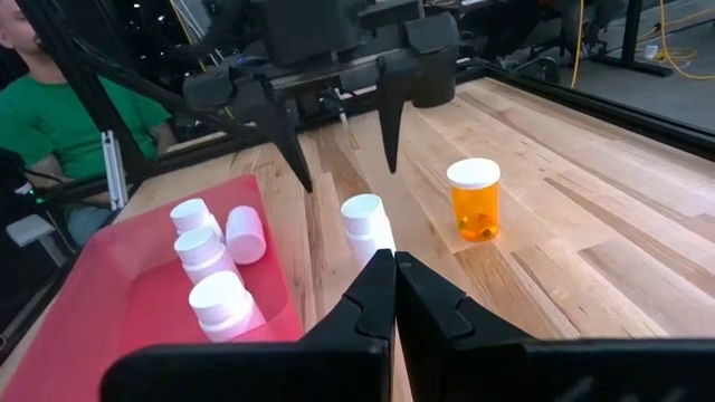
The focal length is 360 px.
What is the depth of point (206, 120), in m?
0.696
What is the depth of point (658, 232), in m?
0.292
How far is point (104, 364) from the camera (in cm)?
31.5
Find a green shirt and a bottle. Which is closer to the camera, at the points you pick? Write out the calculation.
Green shirt: pixel (48, 126), depth ≈ 119.2 cm
Bottle: pixel (369, 230), depth ≈ 29.7 cm
Comparison: 29.7 < 119.2
Answer: bottle
